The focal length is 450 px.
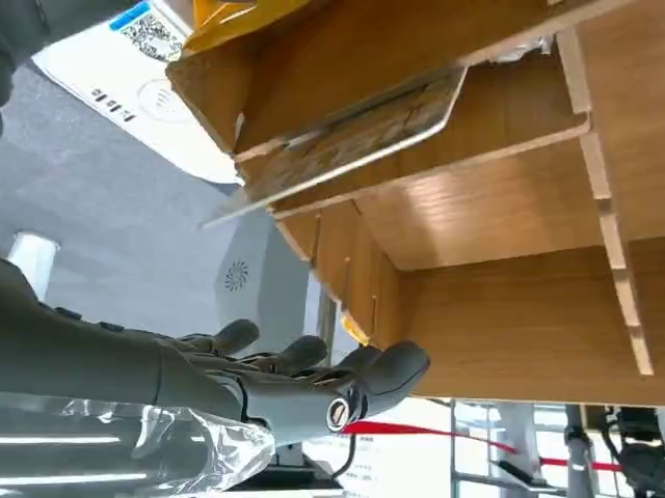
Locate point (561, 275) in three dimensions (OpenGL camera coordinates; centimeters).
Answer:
(9.3, -1.1, -19.1)

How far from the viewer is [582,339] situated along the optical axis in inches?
6.98

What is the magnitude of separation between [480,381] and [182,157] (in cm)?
18.5

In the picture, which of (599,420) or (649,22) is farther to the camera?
(599,420)

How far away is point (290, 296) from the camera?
125.6 centimetres

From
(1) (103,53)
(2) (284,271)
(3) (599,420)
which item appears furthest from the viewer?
(3) (599,420)

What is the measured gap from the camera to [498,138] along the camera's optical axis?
11.8 cm

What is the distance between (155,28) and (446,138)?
0.394 feet

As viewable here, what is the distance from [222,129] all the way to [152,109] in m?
0.084

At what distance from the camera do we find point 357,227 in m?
0.207

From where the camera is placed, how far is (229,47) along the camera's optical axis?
0.152 meters

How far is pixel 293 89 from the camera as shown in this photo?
0.468 ft

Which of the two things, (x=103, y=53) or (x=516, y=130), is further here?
(x=103, y=53)

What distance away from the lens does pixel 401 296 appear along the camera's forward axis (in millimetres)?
228

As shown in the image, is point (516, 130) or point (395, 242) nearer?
point (516, 130)

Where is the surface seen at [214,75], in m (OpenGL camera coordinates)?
(-0.039, 0.058, -0.146)

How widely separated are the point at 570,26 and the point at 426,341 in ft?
0.483

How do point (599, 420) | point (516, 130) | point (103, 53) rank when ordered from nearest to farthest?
1. point (516, 130)
2. point (103, 53)
3. point (599, 420)

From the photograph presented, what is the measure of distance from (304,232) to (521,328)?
0.097 meters

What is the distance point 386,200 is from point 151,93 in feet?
0.385

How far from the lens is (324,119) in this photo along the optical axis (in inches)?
5.09

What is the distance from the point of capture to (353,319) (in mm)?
194

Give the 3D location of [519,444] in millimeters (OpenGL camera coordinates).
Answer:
(1248, -1322, -3120)
